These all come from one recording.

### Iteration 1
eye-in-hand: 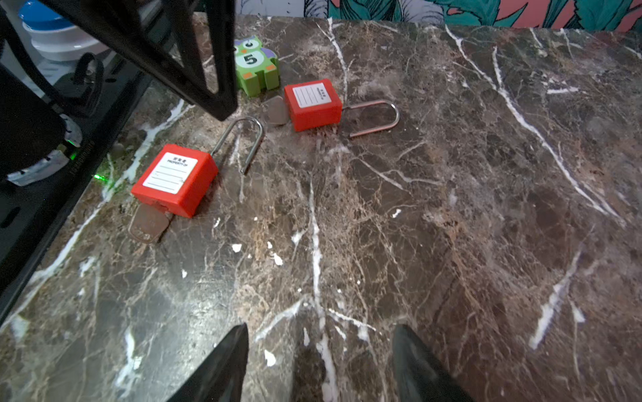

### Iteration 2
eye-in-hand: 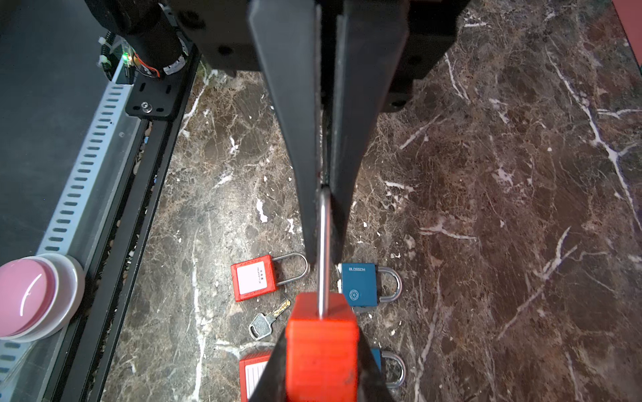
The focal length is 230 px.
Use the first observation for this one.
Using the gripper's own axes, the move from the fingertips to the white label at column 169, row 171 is 4.2 in left, 1.3 in up and 3.9 in forward.
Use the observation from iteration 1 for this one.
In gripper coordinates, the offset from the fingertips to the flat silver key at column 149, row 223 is 4.7 in left, 0.1 in up and 3.2 in forward.
